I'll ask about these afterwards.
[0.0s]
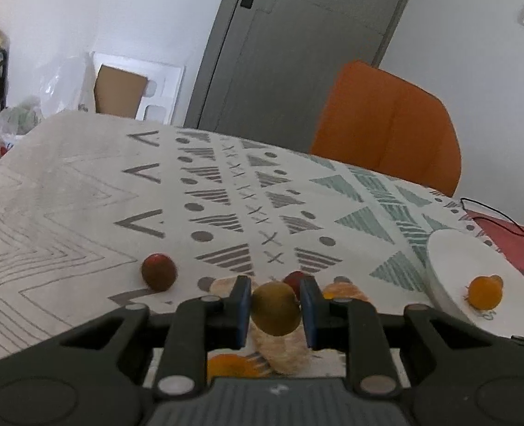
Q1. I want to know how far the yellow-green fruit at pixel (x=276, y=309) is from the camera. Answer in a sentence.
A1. The depth of the yellow-green fruit at pixel (x=276, y=309) is 133 mm.

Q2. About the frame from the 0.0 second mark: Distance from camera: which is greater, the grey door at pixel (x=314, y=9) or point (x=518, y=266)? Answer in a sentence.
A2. Comparing point (x=518, y=266) and the grey door at pixel (x=314, y=9), the more distant object is the grey door at pixel (x=314, y=9).

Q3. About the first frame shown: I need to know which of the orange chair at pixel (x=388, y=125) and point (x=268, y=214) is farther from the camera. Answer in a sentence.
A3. Between the orange chair at pixel (x=388, y=125) and point (x=268, y=214), the one lying at greater depth is the orange chair at pixel (x=388, y=125).

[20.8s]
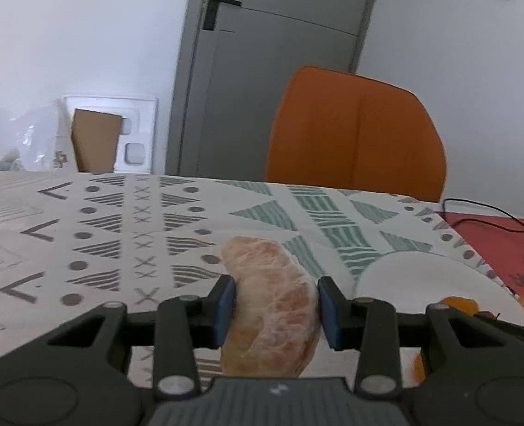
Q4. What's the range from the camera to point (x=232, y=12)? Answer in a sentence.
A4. The z-distance from the camera to point (x=232, y=12) is 1364 mm.

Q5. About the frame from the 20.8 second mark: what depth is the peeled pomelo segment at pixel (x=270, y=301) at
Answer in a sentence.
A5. The peeled pomelo segment at pixel (x=270, y=301) is at a depth of 128 mm.

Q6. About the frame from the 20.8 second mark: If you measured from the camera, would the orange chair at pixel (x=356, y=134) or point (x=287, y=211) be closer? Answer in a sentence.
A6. Between the orange chair at pixel (x=356, y=134) and point (x=287, y=211), the one that comes first in depth is point (x=287, y=211).

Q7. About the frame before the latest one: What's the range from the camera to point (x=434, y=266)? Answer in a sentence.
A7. In camera coordinates, point (x=434, y=266) has a depth of 310 mm.

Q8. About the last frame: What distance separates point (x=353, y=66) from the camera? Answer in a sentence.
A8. Point (x=353, y=66) has a depth from the camera of 1625 mm.

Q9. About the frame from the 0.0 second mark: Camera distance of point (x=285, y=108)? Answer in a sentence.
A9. Measured from the camera, point (x=285, y=108) is 1717 mm away.

